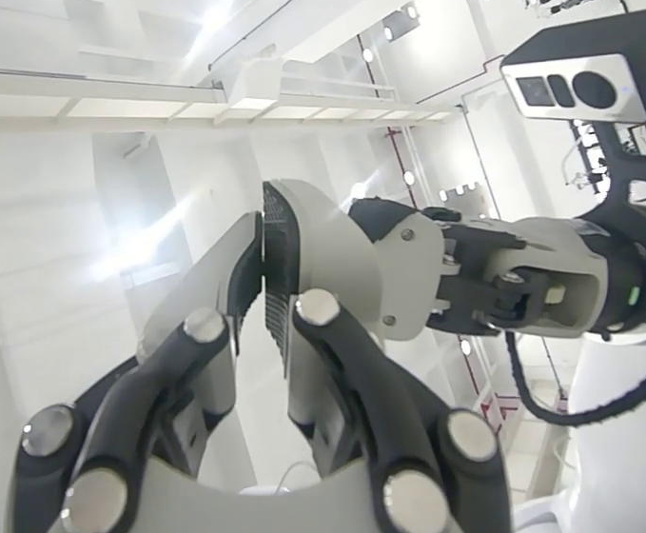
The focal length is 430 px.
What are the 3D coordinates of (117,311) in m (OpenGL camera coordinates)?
(-2.375, -0.503, -4.691)

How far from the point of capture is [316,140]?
23.494 feet

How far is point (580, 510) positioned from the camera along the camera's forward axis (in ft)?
1.336

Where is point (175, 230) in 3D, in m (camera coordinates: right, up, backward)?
(-2.014, 0.505, -5.516)

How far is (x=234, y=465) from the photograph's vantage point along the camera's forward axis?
455.6 centimetres

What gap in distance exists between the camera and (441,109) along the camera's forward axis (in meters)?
7.148

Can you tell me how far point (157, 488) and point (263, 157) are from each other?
22.071 feet

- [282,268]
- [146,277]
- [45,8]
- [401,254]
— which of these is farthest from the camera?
[146,277]

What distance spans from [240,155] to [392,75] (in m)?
3.324

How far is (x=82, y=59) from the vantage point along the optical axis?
397.6cm

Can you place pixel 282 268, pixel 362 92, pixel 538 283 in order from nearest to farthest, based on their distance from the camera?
1. pixel 282 268
2. pixel 538 283
3. pixel 362 92

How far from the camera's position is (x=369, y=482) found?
0.222ft

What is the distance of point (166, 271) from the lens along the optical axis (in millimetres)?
5429

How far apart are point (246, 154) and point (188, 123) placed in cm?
104.6

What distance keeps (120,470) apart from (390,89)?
26.824 feet

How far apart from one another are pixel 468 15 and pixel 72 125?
5.928 meters

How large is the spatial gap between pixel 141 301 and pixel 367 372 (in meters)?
5.625

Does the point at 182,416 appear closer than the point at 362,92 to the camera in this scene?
Yes

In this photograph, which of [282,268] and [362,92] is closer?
[282,268]

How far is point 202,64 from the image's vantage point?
553.1 cm

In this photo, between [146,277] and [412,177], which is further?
[412,177]

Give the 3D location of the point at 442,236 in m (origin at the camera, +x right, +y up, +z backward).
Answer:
(0.050, 0.015, -0.192)

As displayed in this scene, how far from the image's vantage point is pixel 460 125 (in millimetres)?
7099
